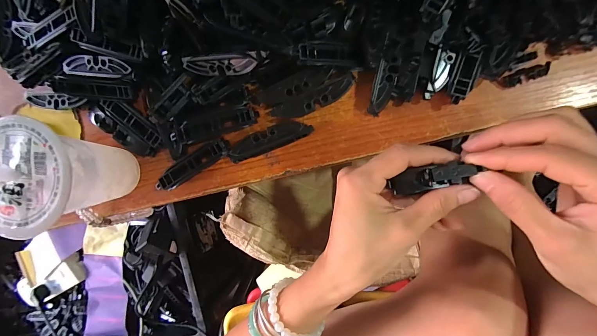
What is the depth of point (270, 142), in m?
0.27
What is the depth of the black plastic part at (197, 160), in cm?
28.7
